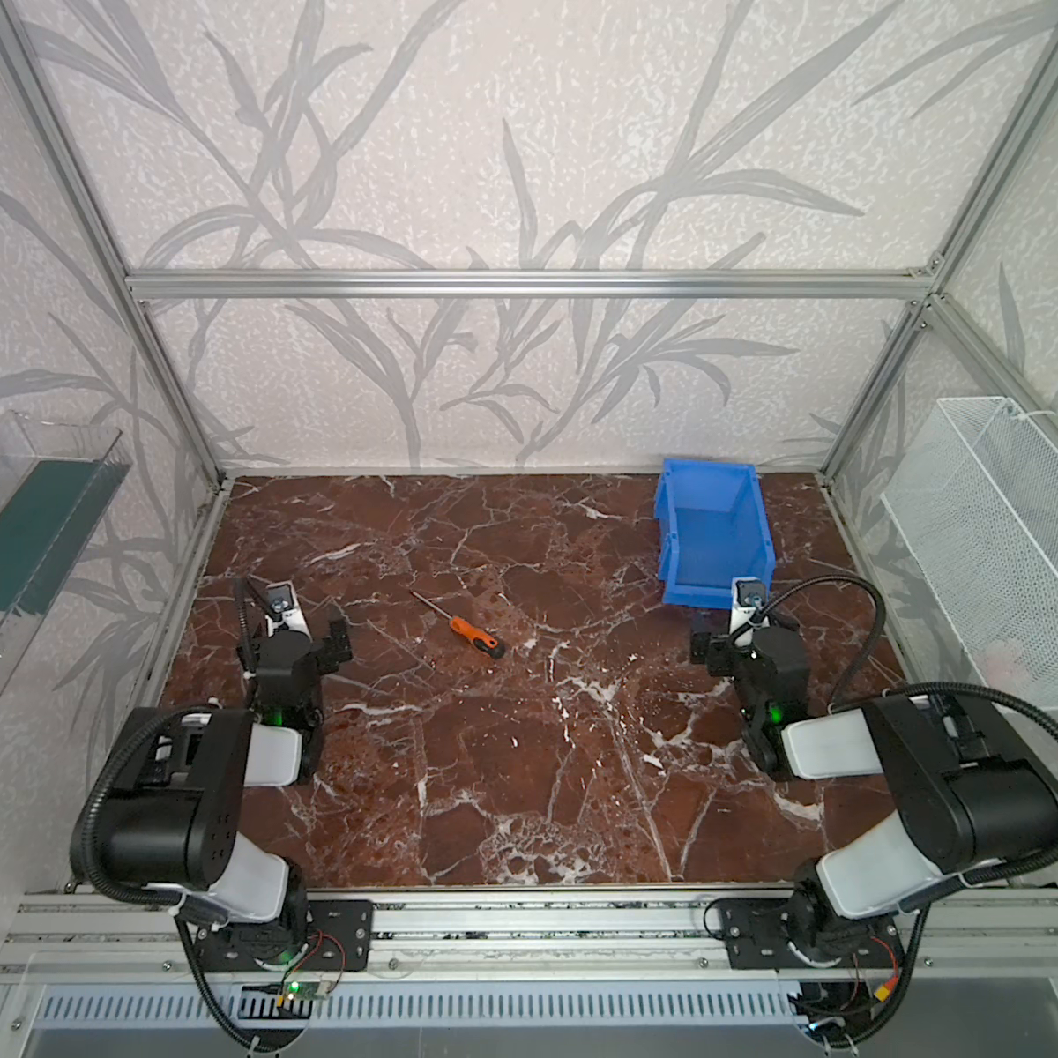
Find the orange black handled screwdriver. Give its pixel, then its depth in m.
(479, 638), 0.979 m
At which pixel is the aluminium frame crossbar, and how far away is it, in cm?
(909, 285), 96.0 cm
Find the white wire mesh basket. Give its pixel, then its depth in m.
(1041, 592), 0.656 m
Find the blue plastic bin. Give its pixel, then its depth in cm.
(711, 526), 114.8 cm
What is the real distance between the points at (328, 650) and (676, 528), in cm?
54.9
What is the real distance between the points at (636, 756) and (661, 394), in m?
0.618
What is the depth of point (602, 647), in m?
1.001
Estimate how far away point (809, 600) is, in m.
1.058
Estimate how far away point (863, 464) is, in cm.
119.6
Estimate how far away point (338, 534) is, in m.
1.150
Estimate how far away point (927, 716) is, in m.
0.543
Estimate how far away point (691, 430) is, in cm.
121.6
